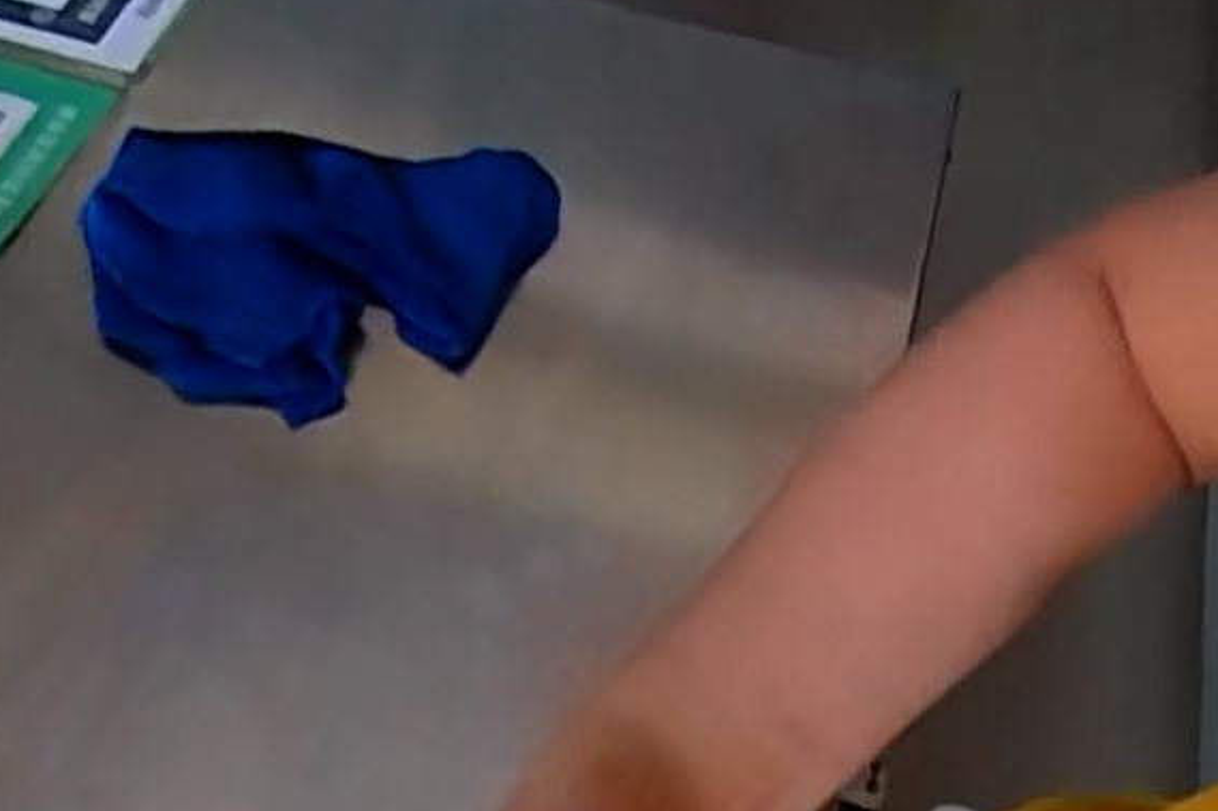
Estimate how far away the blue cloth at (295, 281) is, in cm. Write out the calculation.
Opposite edges: (79, 214), (547, 251)
True size ~ 17.8 cm
Size in the image = sqrt((547 - 79)**2 + (251 - 214)**2) = 469 px
Focal length ~ 1380 px
Distance from the camera = focal length * true size / size in the image = 1380 * 17.8 / 469 = 52.4 cm
